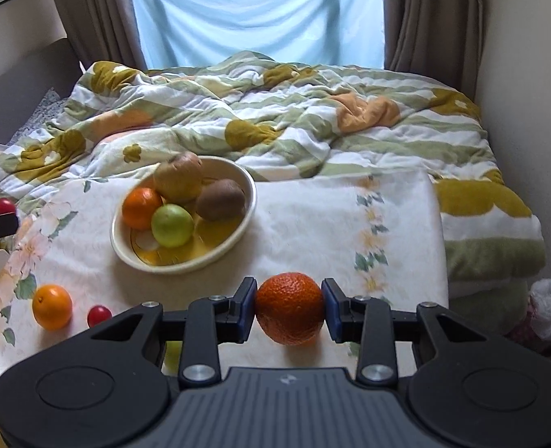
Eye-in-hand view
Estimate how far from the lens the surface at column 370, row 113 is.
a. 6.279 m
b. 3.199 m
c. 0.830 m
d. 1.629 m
c
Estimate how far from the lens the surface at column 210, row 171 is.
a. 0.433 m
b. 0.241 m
a
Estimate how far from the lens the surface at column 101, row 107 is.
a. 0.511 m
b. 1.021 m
b
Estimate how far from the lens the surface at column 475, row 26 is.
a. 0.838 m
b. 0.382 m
a
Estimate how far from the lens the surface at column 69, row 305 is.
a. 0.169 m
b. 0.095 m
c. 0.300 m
c
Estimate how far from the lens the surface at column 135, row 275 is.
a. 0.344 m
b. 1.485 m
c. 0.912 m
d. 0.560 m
a
